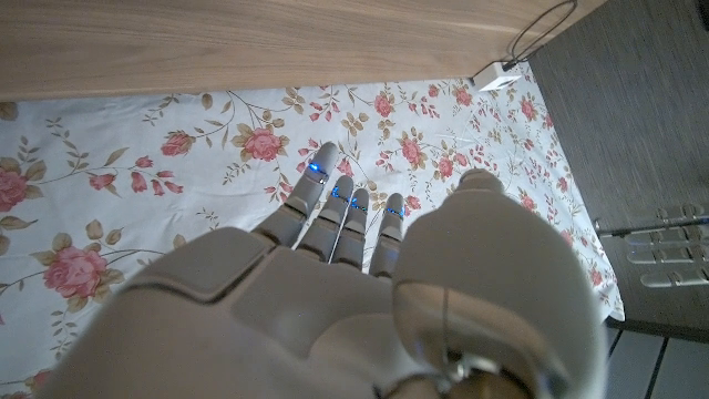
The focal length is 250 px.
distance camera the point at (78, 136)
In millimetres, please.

It's 333 mm away.

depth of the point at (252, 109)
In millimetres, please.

It's about 441 mm away.

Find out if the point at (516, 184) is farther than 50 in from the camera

No.

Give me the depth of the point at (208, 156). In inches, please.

It's about 15.7 in away.

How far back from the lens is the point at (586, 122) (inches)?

Estimated at 54.2 in.

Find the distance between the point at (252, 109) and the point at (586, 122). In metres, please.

1.761 m or so.

